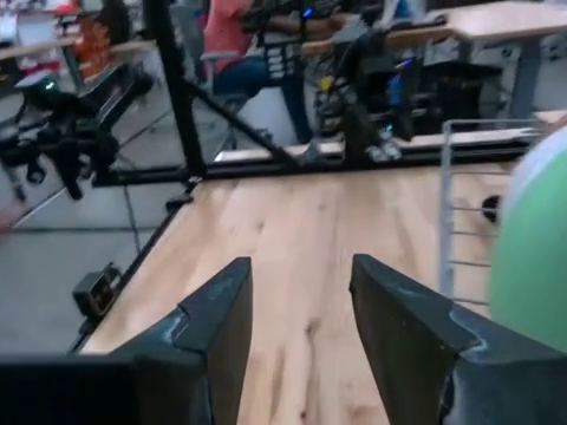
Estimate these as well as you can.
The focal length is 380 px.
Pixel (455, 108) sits 243.9 cm from the camera.
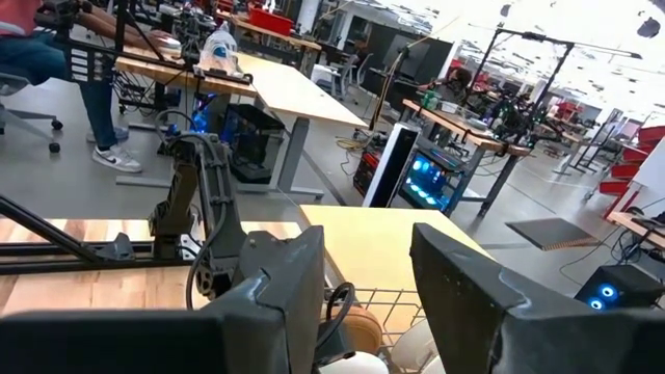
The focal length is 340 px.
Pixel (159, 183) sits 238.3 cm from the camera.
